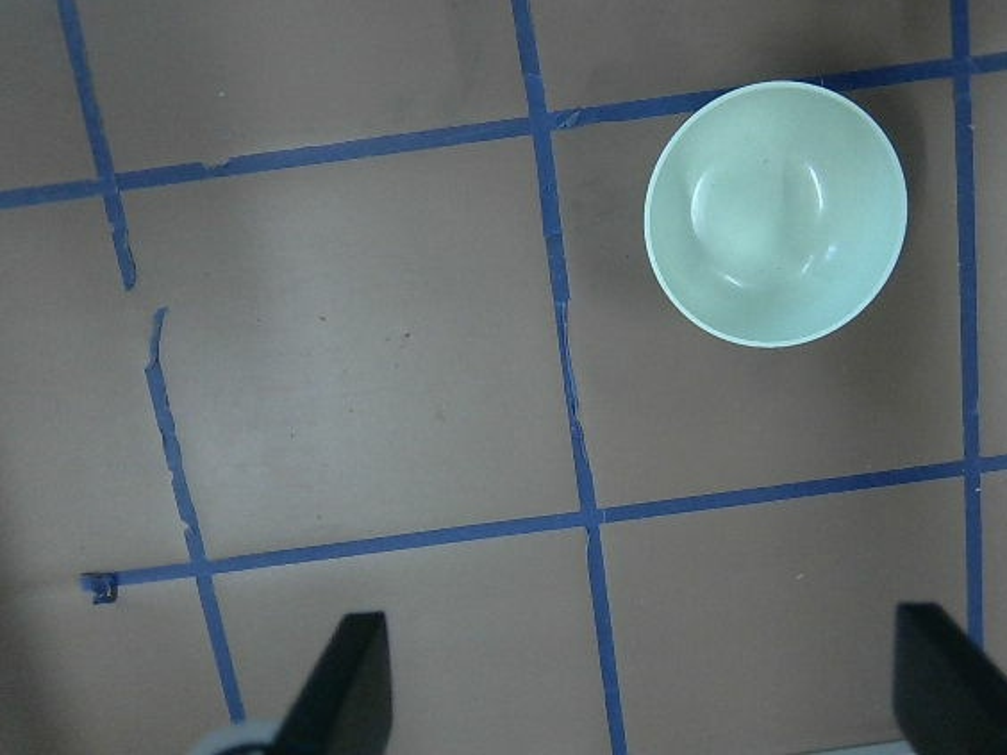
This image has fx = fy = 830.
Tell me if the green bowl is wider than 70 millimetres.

yes

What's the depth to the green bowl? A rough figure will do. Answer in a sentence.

The depth is 479 millimetres.

